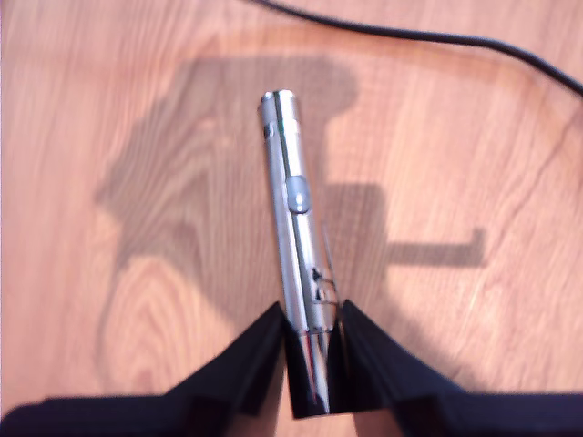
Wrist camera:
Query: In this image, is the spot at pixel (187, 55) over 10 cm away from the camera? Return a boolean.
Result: True
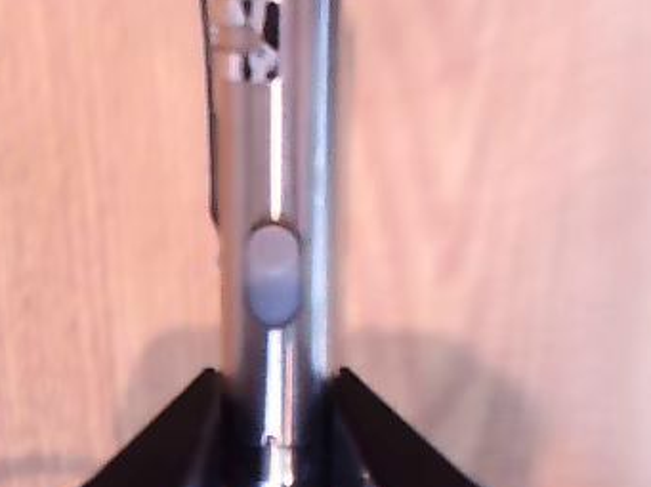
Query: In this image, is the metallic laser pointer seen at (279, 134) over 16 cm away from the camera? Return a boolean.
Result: False
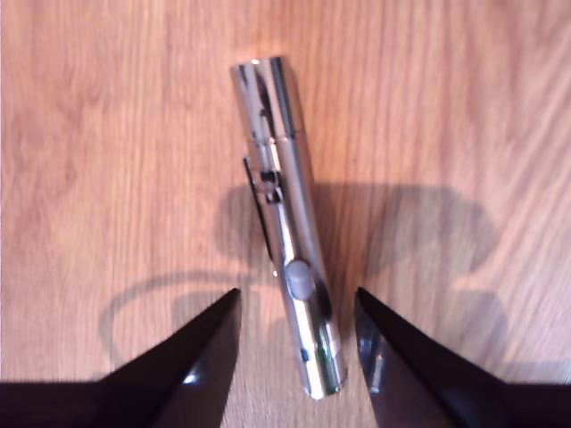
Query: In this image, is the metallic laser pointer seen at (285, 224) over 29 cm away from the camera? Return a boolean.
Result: False
